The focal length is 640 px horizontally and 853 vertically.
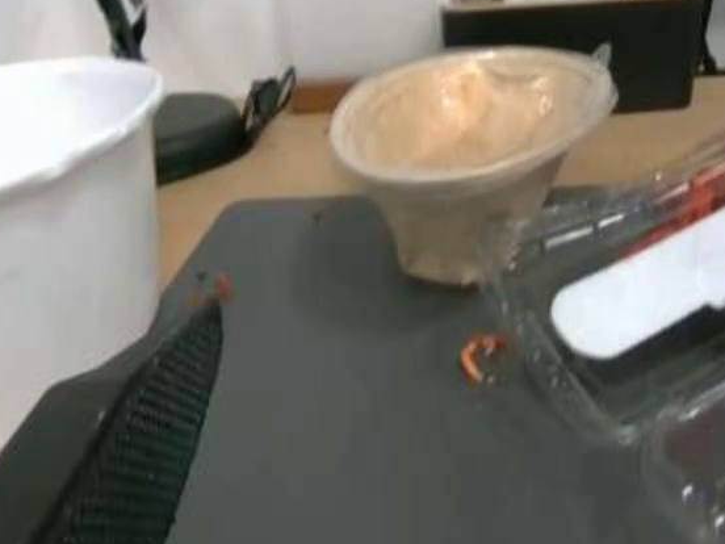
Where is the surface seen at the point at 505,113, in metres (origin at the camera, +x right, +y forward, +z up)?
(0.098, 0.432, 0.082)

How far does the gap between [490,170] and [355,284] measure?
4.39 inches

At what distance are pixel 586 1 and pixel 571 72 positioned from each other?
154 millimetres

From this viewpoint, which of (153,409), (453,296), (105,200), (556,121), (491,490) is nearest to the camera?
(153,409)

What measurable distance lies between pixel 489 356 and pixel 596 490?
7.9cm

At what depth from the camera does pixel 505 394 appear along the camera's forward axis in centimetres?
27.4

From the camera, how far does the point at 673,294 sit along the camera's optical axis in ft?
0.877

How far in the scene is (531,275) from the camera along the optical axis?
0.910 feet

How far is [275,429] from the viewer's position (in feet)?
0.907

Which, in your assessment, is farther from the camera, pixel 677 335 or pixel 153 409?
pixel 677 335

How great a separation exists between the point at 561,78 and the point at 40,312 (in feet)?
1.039

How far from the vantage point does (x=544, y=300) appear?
0.269 metres

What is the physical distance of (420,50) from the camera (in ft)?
2.075

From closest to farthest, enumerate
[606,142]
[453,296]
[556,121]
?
[453,296], [556,121], [606,142]

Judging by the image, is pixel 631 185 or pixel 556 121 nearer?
pixel 631 185

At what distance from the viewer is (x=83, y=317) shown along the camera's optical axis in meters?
0.289

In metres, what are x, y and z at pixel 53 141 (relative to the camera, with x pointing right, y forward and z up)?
(-0.188, 0.409, 0.060)

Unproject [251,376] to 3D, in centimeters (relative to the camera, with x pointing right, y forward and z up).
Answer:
(-5.1, 30.8, -3.6)

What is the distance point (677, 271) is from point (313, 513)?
0.580 ft

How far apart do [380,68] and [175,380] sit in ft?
1.855

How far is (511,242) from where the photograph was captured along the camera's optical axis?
287mm

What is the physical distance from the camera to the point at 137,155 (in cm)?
29.9
